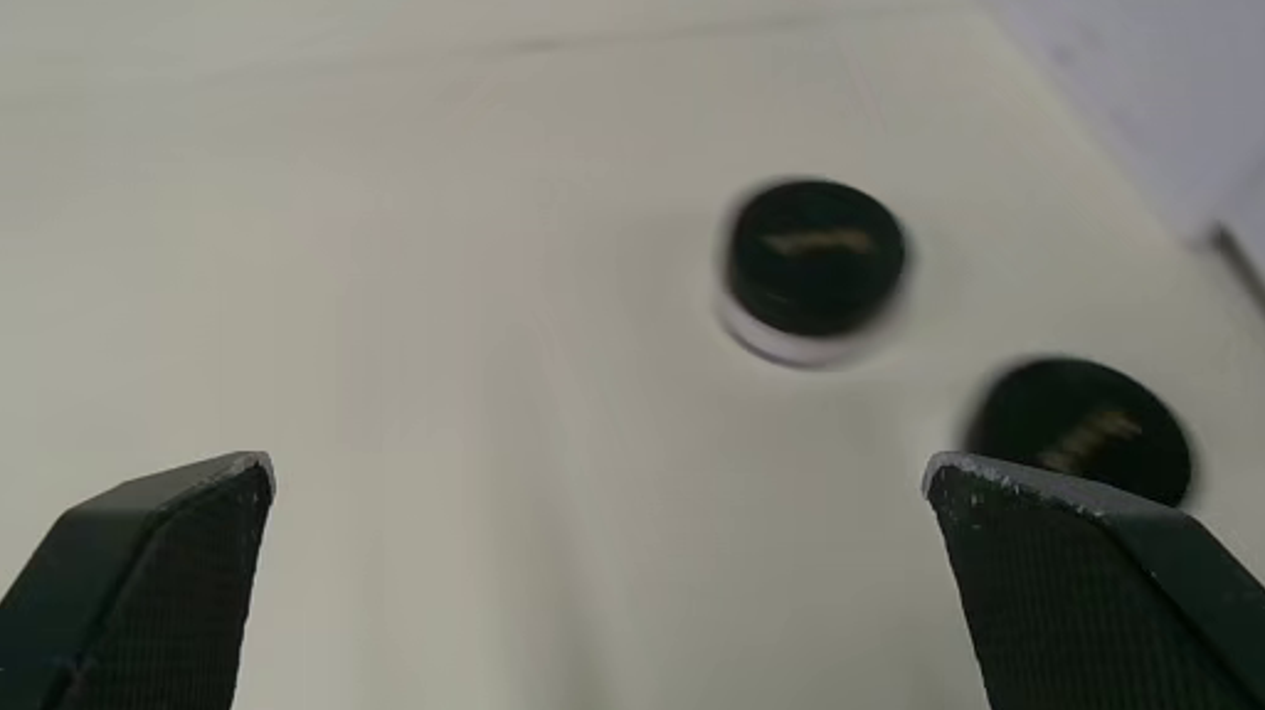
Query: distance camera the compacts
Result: 26.6 centimetres
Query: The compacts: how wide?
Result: 4.8 centimetres
